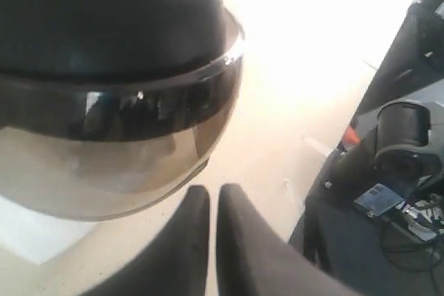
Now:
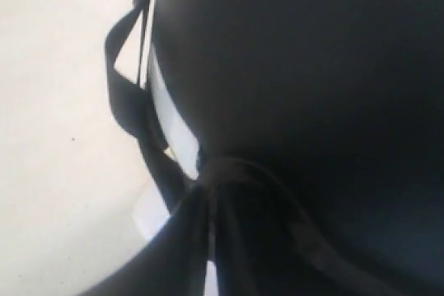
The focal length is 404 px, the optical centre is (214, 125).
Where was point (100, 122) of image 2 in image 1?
out of view
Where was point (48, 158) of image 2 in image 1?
out of view
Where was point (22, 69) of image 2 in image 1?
out of view
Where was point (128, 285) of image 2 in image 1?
on the gripper
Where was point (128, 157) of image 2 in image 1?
out of view
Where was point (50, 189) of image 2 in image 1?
out of view
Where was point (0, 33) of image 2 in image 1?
out of view
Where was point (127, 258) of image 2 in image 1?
out of view
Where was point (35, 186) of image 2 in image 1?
out of view
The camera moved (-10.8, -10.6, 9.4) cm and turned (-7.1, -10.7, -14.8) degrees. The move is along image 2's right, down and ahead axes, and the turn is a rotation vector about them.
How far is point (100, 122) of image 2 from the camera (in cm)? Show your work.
Same point in image 1: out of view, so can't triangulate
Depth by eye ~ 47.2 cm
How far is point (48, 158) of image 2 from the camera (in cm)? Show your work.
Same point in image 1: out of view, so can't triangulate
Depth by eye ~ 43.9 cm
